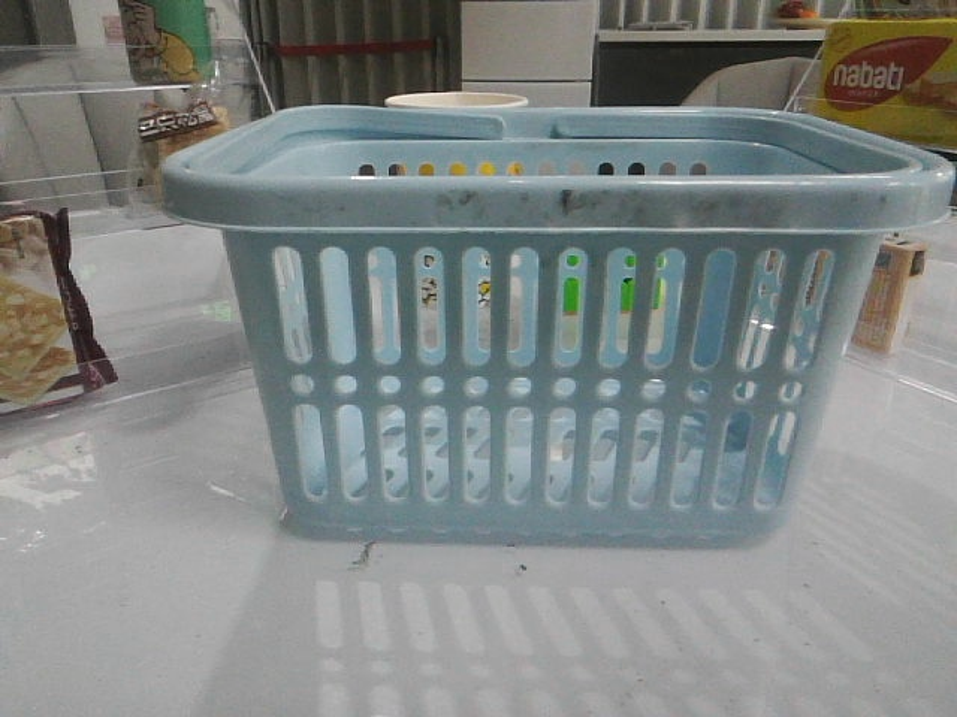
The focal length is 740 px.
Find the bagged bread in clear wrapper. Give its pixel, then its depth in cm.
(165, 129), 54.4 cm
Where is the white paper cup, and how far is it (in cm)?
(465, 99), 67.8 cm
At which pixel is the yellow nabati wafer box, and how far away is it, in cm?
(896, 78), 58.7 cm
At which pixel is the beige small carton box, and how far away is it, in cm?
(903, 259), 52.2 cm
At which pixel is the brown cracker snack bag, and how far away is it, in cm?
(50, 345), 47.1 cm
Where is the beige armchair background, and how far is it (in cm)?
(779, 84), 163.0 cm
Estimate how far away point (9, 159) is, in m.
1.41
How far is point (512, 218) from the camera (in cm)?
26.4
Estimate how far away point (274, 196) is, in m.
0.26
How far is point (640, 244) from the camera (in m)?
0.28
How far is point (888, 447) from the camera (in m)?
0.44
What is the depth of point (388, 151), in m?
0.47
